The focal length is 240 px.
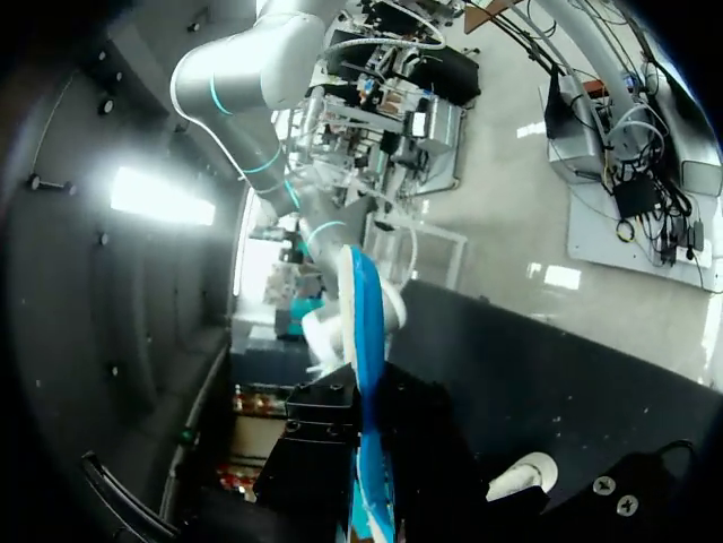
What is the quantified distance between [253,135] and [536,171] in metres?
1.292

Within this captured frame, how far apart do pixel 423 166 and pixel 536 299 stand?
5.009 ft

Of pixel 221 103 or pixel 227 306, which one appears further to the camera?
pixel 227 306

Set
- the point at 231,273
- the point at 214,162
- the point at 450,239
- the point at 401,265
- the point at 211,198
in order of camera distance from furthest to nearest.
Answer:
the point at 231,273 > the point at 211,198 > the point at 214,162 > the point at 401,265 > the point at 450,239

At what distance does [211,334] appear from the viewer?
4207mm

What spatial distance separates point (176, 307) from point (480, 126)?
15.122ft

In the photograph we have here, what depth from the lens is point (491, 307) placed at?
0.387 m

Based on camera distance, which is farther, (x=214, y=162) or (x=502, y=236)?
(x=214, y=162)

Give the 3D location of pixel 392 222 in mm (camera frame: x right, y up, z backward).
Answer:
(114, 322, -1308)

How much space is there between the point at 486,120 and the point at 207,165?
12.317 ft

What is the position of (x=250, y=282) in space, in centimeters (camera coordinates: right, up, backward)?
(-259.3, -4.8, -461.5)

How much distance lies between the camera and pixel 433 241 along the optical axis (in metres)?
1.852

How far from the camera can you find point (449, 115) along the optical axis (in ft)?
4.861

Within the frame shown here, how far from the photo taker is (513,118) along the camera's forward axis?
105.7cm

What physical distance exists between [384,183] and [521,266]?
92.96 inches

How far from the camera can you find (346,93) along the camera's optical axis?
5.323 ft

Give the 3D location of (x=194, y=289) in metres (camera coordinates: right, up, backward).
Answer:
(-3.321, -0.169, -3.574)

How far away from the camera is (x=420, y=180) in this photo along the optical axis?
6.552 ft

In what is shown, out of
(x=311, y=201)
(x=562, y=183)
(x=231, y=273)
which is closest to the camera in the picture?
(x=311, y=201)

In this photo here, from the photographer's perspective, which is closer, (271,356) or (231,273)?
(271,356)

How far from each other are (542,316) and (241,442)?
3902 millimetres

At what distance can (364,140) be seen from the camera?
10.920 feet

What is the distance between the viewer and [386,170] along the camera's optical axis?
116.47 inches
